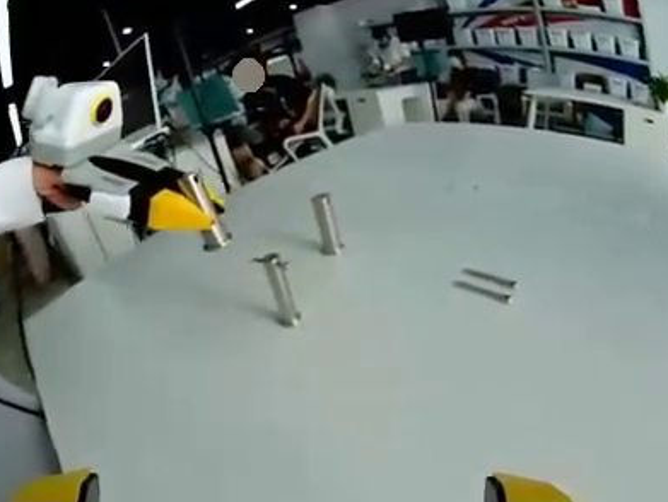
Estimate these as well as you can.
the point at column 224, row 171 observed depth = 1996 mm
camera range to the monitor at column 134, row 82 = 689 mm
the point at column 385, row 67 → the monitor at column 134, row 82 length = 4096 mm
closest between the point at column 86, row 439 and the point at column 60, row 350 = the point at column 86, row 439
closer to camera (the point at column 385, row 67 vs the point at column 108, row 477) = the point at column 108, row 477
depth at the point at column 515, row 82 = 4221 mm
